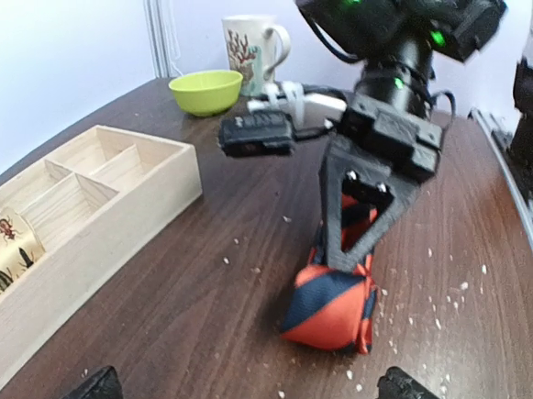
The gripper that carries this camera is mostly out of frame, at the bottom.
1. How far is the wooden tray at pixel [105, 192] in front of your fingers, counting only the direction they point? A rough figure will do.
16 cm
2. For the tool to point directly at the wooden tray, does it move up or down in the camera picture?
up
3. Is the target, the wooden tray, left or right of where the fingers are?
left
